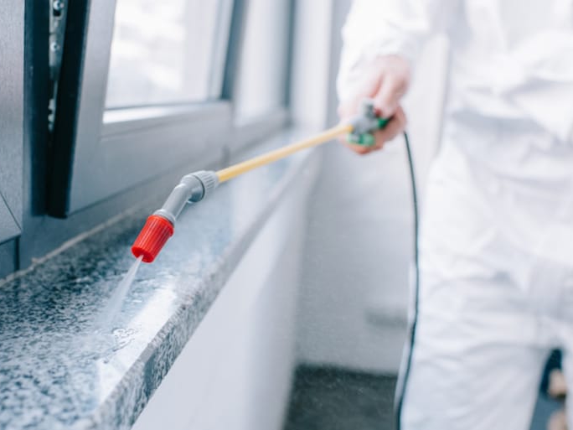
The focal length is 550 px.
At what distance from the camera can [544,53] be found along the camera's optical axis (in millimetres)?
769

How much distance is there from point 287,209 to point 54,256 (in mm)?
838

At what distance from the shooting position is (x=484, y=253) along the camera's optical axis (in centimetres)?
91

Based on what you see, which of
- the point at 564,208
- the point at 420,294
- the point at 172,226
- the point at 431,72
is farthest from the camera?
the point at 431,72

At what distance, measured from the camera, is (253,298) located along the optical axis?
0.96m

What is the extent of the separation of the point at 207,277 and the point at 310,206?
1.40 metres

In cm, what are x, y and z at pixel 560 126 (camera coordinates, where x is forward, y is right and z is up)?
(76, 36, 12)

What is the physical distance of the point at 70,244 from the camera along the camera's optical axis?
23.2 inches

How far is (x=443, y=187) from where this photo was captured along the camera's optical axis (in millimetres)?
979

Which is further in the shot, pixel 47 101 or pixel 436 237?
pixel 436 237

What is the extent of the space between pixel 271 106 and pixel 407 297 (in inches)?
35.2

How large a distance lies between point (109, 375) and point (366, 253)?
73.4 inches

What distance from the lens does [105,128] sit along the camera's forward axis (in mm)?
596

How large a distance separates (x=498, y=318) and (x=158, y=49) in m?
0.78

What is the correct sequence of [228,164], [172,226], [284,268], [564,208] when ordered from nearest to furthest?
[172,226] → [564,208] → [228,164] → [284,268]

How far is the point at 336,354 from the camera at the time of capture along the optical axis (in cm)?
206

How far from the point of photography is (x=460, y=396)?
3.13 ft

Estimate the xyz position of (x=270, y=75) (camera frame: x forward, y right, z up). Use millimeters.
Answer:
(2171, -65, 546)

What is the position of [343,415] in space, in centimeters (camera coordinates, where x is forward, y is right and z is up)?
(180, 18, -65)

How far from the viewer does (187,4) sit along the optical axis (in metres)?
1.23

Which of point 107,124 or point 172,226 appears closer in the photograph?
point 172,226

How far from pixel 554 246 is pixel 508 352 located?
0.20 m

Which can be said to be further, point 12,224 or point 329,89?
point 329,89
